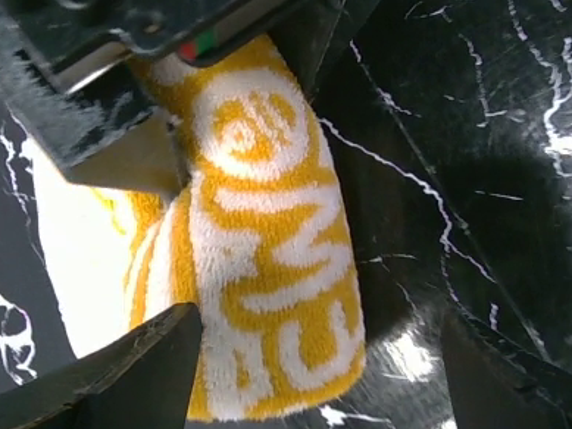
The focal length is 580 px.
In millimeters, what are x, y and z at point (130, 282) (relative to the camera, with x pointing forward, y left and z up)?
(170, 45, -20)

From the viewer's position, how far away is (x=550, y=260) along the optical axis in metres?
0.182

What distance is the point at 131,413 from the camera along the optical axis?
0.100 m

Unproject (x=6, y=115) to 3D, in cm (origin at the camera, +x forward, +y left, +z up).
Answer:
(26.9, 12.5, 4.4)

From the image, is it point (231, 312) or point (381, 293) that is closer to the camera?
point (231, 312)

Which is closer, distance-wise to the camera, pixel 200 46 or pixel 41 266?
pixel 200 46

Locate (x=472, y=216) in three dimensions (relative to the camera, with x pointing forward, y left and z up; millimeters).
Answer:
(191, -63, -1)

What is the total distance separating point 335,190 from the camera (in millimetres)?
166

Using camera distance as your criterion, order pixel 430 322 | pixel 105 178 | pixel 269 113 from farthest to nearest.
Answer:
pixel 430 322, pixel 269 113, pixel 105 178

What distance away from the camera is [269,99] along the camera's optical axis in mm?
152

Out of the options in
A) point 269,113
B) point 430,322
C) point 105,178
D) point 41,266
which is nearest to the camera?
point 105,178

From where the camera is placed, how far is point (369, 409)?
20.8cm

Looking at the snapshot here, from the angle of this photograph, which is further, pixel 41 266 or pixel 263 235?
pixel 41 266

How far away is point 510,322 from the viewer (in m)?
0.187

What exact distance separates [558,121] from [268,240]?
0.102 meters

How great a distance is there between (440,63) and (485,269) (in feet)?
0.234

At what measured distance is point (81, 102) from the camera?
10.7 centimetres

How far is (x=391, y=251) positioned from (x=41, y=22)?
141 millimetres

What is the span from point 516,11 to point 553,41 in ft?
0.051

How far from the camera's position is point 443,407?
0.648 ft

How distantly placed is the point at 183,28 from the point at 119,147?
2.9 centimetres

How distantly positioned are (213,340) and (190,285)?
0.052ft

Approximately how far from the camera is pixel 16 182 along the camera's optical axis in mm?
270
